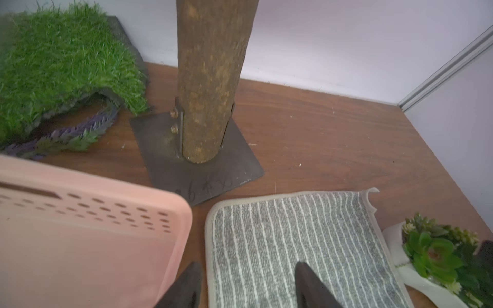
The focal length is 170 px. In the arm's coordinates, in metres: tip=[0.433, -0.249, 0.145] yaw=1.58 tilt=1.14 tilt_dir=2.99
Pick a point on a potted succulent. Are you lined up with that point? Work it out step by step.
Potted succulent: at (437, 262)
Going straight down, the gripper lands at: (210, 279)
Offset right in the picture ≈ 0.267 m
Offset up in the picture ≈ 0.018 m
Picture right, in the arm's axes = (cos(yaw), sin(yaw)) = (cos(1.58), sin(1.58)) = (-0.009, 1.000)
Picture up, in the arm's axes = (-sin(yaw), cos(yaw)) = (-1.000, -0.009)
Move = offset right × picture right + offset up × picture up = 0.267 × (-0.009, 1.000) + 0.018 × (-1.000, -0.009) = (-0.020, 0.267) m
New position = tip + move = (0.433, -0.249) + (-0.020, 0.267) = (0.413, 0.018) m
Length of the move = √((-0.020)² + 0.267²) = 0.268 m
Lined up (within 0.02 m)? 0.268 ≥ 0.02, so no
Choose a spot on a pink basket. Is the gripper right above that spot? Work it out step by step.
Pink basket: at (95, 234)
Going straight down, the gripper lands at: (210, 279)
Offset right in the picture ≈ -0.118 m
Offset up in the picture ≈ 0.030 m
Picture right, in the arm's axes = (cos(yaw), sin(yaw)) = (cos(1.58), sin(1.58)) = (-0.009, 1.000)
Picture up, in the arm's axes = (-sin(yaw), cos(yaw)) = (-1.000, -0.009)
Move = offset right × picture right + offset up × picture up = -0.118 × (-0.009, 1.000) + 0.030 × (-1.000, -0.009) = (-0.029, -0.118) m
New position = tip + move = (0.433, -0.249) + (-0.029, -0.118) = (0.404, -0.367) m
Length of the move = √((-0.029)² + (-0.118)²) = 0.122 m
Lined up (within 0.02 m)? 0.122 ≥ 0.02, so no
